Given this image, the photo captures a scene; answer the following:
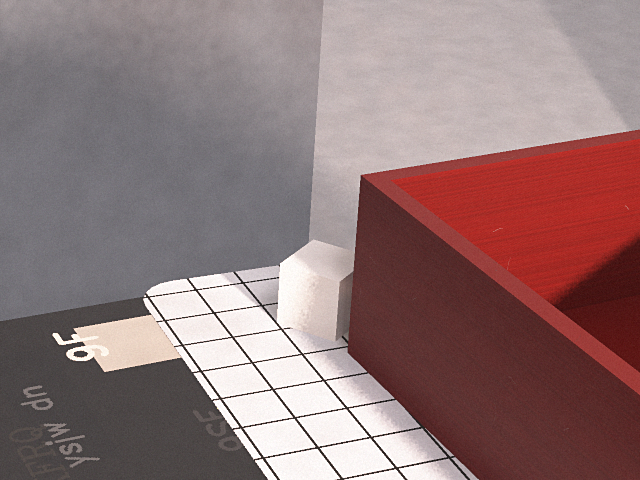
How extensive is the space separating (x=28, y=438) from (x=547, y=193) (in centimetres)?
22.0

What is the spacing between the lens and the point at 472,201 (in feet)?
2.13

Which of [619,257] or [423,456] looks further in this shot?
[619,257]

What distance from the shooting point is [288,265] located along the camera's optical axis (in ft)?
2.19

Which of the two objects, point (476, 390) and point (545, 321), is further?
point (476, 390)

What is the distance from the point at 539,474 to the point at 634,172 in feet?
0.57

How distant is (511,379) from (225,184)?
1.90 m

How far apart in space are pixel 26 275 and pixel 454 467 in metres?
1.83

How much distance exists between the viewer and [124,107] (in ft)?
7.63

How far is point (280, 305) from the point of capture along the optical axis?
67.7cm

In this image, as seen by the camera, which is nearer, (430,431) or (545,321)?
(545,321)

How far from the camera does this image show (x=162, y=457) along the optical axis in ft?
1.94

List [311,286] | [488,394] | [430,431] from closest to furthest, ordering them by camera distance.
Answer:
[488,394], [430,431], [311,286]

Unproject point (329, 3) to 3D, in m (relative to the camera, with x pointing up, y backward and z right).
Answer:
(0.537, -3.907, 0.022)

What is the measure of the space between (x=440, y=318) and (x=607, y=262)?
12.9 cm

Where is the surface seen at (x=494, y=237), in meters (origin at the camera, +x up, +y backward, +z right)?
(0.001, -0.664, 0.067)

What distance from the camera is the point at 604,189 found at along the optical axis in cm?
68.1

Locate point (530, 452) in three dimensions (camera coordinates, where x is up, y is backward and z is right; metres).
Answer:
(-0.069, -0.558, 0.068)

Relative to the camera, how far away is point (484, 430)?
1.907 ft

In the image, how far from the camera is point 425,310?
1.981ft

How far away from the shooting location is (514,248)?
67.1cm

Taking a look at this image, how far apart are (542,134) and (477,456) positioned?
8.927 ft

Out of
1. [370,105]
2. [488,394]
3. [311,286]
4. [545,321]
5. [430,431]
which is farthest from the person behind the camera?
[370,105]
